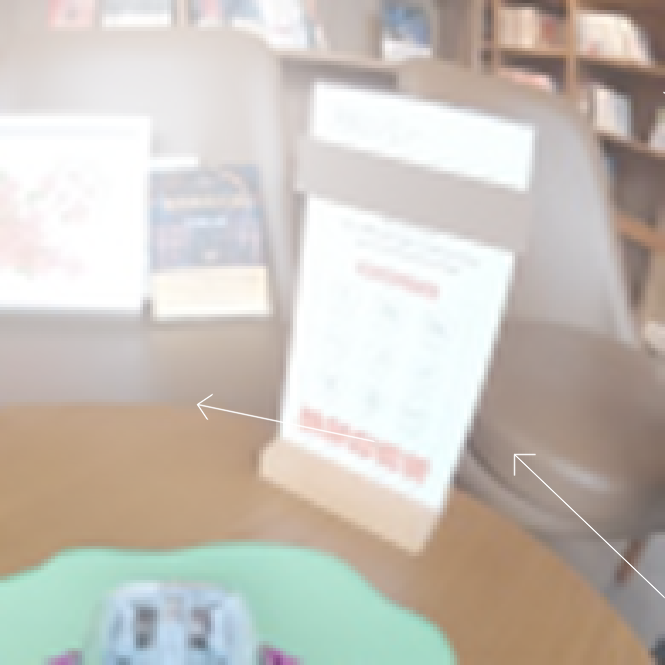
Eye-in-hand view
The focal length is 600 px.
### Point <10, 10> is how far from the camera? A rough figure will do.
around 155 centimetres

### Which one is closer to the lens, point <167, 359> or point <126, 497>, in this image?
point <126, 497>

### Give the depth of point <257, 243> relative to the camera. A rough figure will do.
around 81 centimetres

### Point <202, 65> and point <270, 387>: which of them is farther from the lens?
point <202, 65>

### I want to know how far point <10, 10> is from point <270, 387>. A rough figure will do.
around 172 centimetres

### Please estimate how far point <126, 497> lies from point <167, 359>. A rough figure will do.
around 37 centimetres

